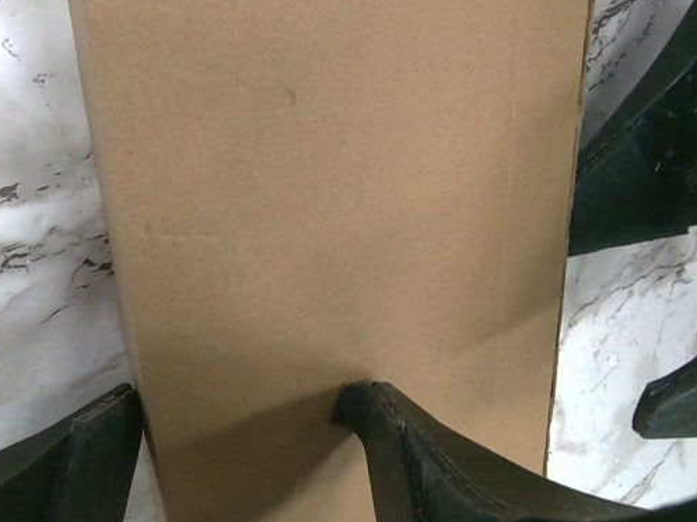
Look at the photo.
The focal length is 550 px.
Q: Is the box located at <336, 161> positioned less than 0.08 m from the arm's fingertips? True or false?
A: true
